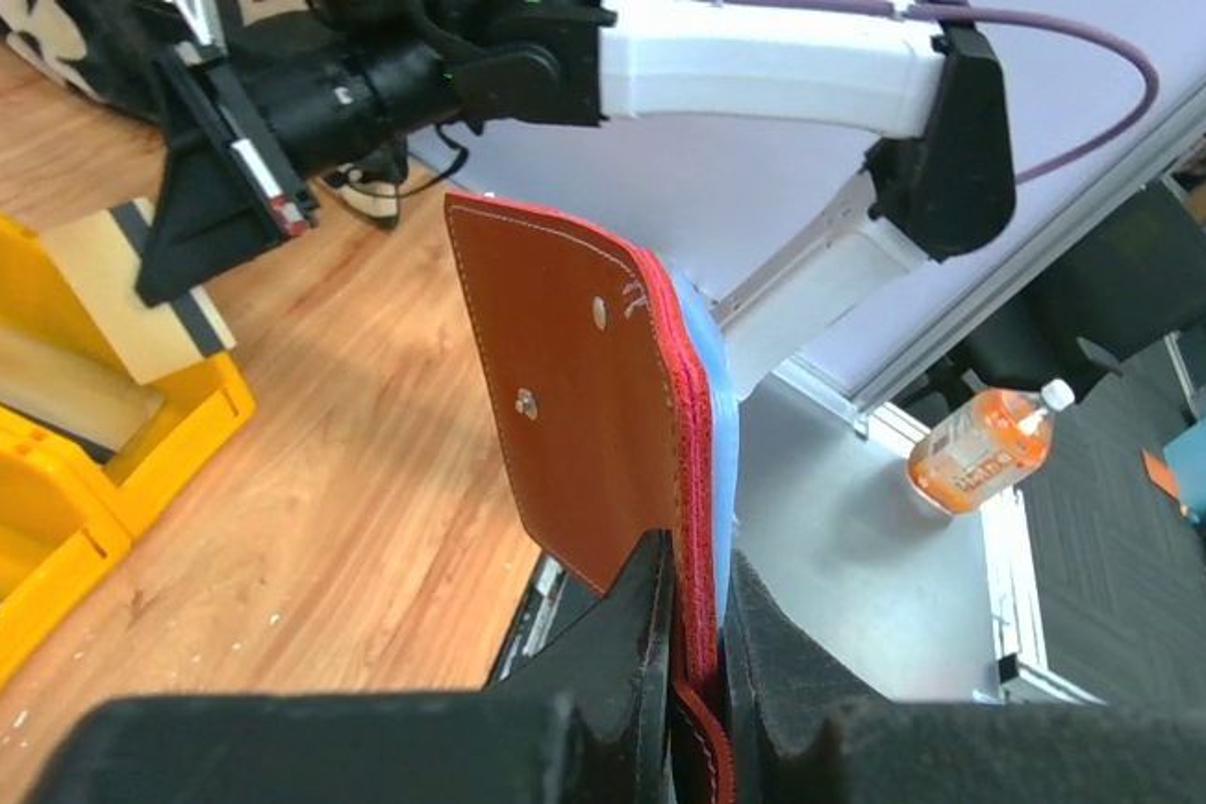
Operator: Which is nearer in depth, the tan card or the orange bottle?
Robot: the tan card
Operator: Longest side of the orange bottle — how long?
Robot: 8 inches
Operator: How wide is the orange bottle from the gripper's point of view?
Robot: 4 inches
